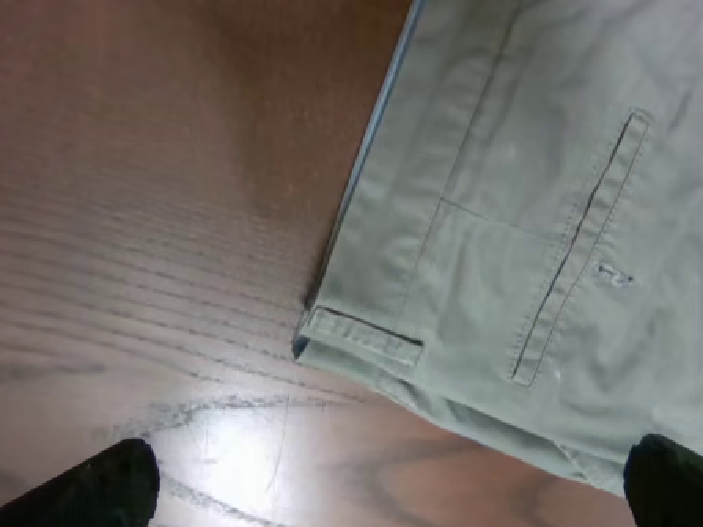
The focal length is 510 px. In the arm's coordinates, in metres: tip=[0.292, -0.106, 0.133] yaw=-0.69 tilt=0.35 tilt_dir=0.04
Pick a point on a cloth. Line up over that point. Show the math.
Cloth: at (607, 280)
Going straight down, the gripper lands at: (314, 300)
Offset right in the picture: about 0.141 m
Offset up in the picture: about 0.002 m
Picture right, in the arm's axes = (cos(yaw), sin(yaw)) = (cos(-0.69), sin(-0.69)) = (0.771, -0.637)
Picture up, in the arm's axes = (-sin(yaw), cos(yaw)) = (0.637, 0.771)
Move = offset right * picture right + offset up * picture up = 0.141 * (0.771, -0.637) + 0.002 * (0.637, 0.771) = (0.110, -0.088) m
New position = tip + move = (0.292, -0.106) + (0.110, -0.088) = (0.402, -0.194) m
Length of the move = sqrt(0.110^2 + (-0.088)^2) = 0.141 m
Already lined up (within 0.02 m)? 0.141 >= 0.02, so no
